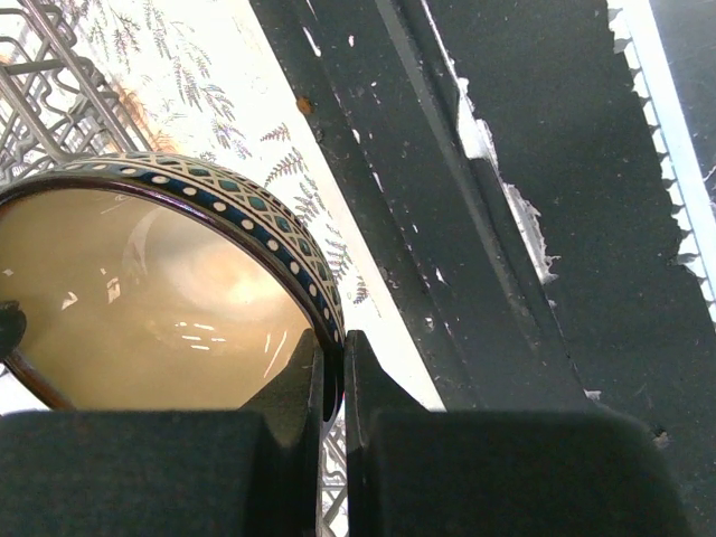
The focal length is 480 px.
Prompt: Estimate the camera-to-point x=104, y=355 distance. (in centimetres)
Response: 16.9 cm

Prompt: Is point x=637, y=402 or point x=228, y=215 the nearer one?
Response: point x=228, y=215

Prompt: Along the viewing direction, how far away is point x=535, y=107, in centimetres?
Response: 19.4 cm

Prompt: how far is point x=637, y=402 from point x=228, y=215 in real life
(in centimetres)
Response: 21.7 cm

